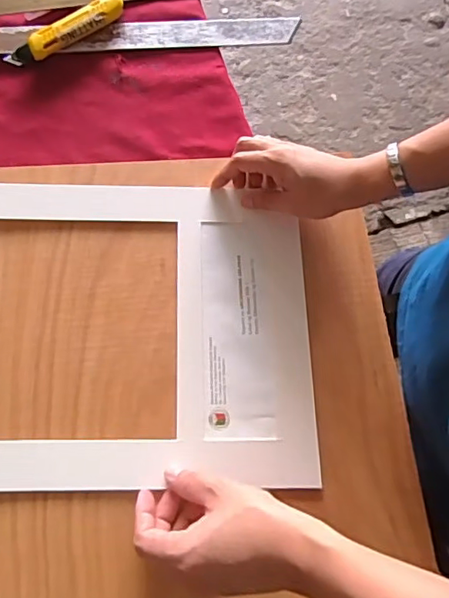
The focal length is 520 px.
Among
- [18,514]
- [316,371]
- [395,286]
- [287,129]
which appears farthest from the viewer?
[287,129]

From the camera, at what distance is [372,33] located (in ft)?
4.982

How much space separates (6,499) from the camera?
0.478 m

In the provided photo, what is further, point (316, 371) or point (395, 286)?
point (395, 286)

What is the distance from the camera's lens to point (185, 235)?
53.4 centimetres

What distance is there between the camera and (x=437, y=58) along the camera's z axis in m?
1.533

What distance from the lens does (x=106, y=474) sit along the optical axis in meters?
0.494

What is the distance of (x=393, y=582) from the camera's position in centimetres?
39.4

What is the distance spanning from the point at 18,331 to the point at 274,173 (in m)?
0.287

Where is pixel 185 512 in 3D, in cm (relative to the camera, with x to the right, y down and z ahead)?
(-3.6, 16.9, 48.7)

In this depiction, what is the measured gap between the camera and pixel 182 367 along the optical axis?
1.698ft

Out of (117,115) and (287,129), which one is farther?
(287,129)

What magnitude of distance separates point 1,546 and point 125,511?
10.4 centimetres

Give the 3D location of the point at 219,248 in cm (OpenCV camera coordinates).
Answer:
(-0.6, -5.6, 53.9)

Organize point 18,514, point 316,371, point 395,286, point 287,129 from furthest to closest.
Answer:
point 287,129 > point 395,286 > point 316,371 > point 18,514

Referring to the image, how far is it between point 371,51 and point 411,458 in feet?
4.420

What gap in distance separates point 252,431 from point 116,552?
14.9 centimetres

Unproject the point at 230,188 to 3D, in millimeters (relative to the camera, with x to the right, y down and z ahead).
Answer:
(5, -120, 544)

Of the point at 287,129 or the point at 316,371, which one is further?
the point at 287,129

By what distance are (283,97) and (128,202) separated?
107.3cm

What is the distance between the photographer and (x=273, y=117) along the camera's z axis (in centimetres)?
142.6

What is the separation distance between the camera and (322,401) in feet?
1.748

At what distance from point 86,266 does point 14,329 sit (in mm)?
89
